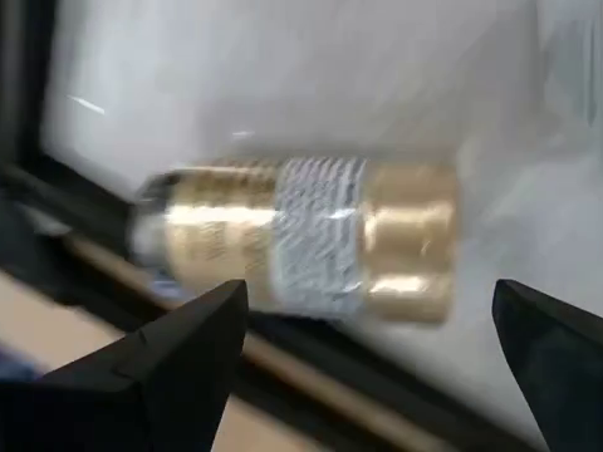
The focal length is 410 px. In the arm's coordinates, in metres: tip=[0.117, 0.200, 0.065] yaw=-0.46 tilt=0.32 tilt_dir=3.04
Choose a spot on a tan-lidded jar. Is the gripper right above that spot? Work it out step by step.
Tan-lidded jar: pixel (298, 239)
Spot straight below the gripper: (387, 270)
Gap right in the picture ≈ -0.028 m
Gap up in the picture ≈ 0.006 m
Picture right, in the arm's axes = (cos(yaw), sin(yaw)) = (cos(-0.46), sin(-0.46)) = (0.896, -0.444)
Picture up, in the arm's axes = (-sin(yaw), cos(yaw)) = (0.444, 0.896)
Move = gap right × picture right + gap up × picture up = -0.028 × (0.896, -0.444) + 0.006 × (0.444, 0.896) = (-0.022, 0.018) m
Goal = tip + move = (0.117, 0.200) + (-0.022, 0.018) = (0.095, 0.218) m
Distance to move = √((-0.022)² + 0.018²) = 0.028 m
Lined up (within 0.02 m)? 0.028 ≥ 0.02, so no
